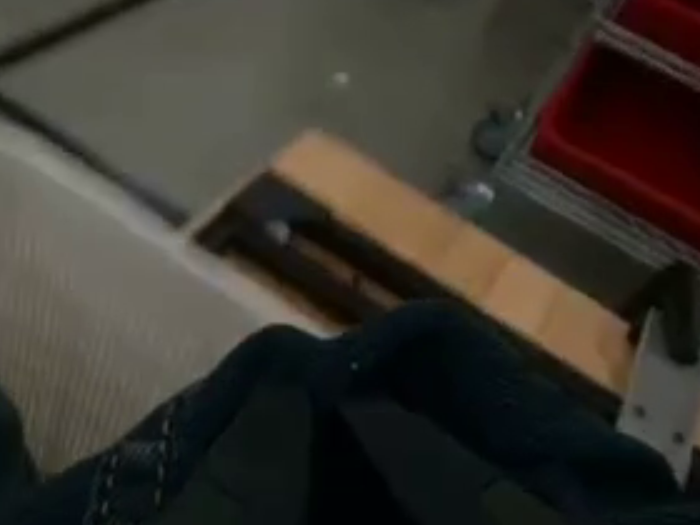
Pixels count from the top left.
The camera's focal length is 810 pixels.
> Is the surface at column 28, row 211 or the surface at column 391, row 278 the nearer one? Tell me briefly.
The surface at column 28, row 211 is closer to the camera.
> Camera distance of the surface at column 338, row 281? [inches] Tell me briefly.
Approximately 21.3 inches.
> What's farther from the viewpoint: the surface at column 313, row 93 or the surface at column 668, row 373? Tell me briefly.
It's the surface at column 313, row 93.
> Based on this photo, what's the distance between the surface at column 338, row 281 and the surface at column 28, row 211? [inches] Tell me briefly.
That's roughly 12.3 inches.
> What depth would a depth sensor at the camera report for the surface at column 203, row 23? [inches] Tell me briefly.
Roughly 81.5 inches.
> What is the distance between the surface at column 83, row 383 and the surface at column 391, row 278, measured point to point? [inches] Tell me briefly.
12.0 inches
